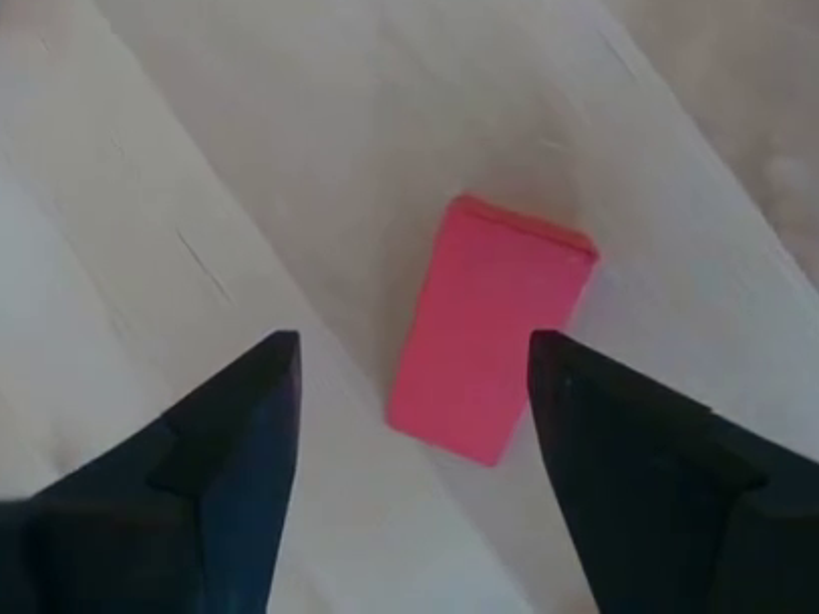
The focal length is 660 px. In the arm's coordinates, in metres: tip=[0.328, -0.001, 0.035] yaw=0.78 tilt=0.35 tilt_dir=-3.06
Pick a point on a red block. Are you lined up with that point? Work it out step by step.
Red block: pixel (510, 272)
Spot straight below the gripper: (457, 314)
Gap right in the image: about 0.011 m
Gap up in the image: about 0.010 m
Image right, in the arm's axes = (cos(yaw), sin(yaw)) = (cos(0.78), sin(0.78)) = (0.711, 0.703)
Image up, in the arm's axes = (-sin(yaw), cos(yaw)) = (-0.703, 0.711)
Move = gap right * image right + gap up * image up = 0.011 * (0.711, 0.703) + 0.010 * (-0.703, 0.711) = (0.001, 0.015) m
Target = tip + move = (0.328, -0.001) + (0.001, 0.015) = (0.329, 0.014) m
Length of the move = sqrt(0.001^2 + 0.015^2) = 0.015 m
Lined up (within 0.02 m)? 0.015 < 0.02, so yes
